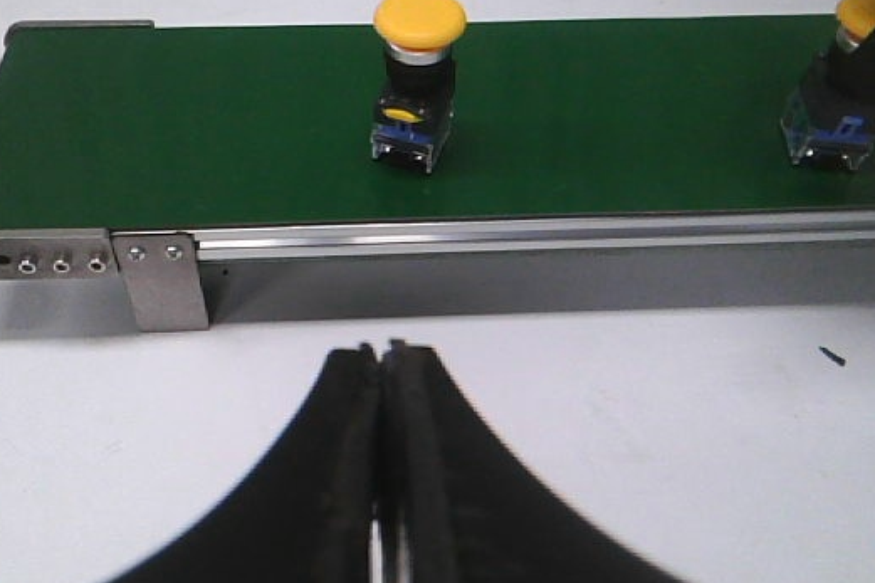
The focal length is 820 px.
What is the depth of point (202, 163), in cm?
37.9
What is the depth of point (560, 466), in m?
0.356
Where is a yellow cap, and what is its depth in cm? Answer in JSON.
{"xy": [413, 19], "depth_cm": 33.3}
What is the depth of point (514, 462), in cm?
8.6
